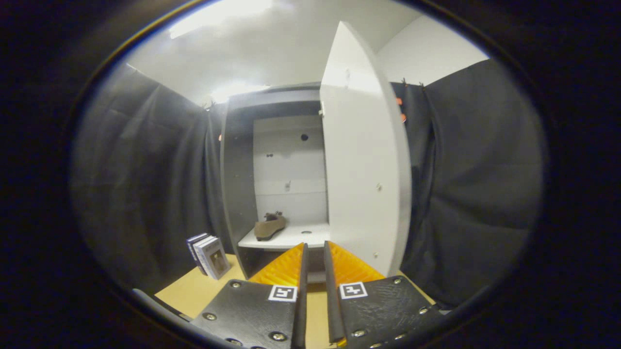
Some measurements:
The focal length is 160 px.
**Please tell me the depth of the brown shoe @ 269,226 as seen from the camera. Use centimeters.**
53.3 centimeters

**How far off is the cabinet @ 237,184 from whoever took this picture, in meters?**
0.552 meters

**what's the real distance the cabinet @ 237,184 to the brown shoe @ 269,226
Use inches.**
8.5 inches

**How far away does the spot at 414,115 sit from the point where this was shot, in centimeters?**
75.4 centimeters

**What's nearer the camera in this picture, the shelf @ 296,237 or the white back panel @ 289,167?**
the shelf

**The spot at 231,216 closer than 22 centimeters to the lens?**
no

